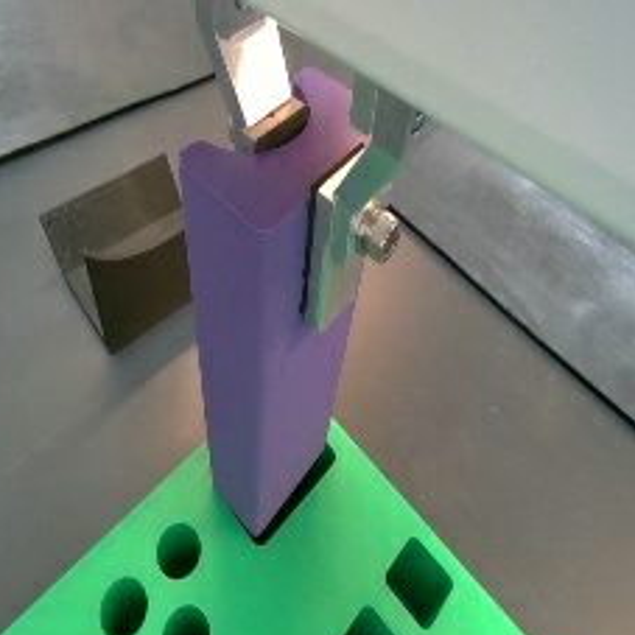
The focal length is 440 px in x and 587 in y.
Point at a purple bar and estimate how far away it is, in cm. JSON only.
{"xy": [269, 381], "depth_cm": 15.3}
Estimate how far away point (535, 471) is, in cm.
31.2
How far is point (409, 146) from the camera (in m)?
0.099
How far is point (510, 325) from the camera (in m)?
0.381
